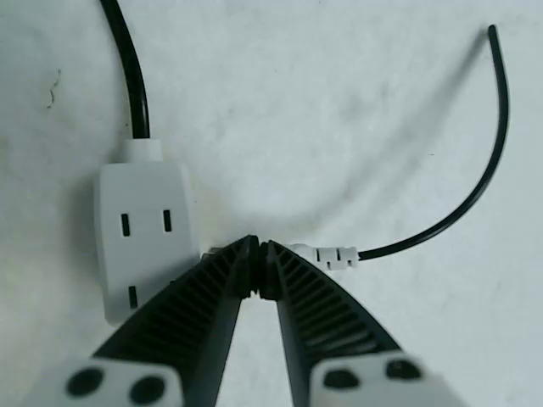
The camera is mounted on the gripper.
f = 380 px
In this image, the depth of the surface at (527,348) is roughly 9.8 in.
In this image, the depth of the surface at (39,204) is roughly 5.5 in.
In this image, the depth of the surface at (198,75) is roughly 6.0 in.
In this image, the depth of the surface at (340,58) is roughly 6.5 in.
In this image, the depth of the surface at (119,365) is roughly 3.1 in.
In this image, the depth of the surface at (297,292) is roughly 4.1 in.
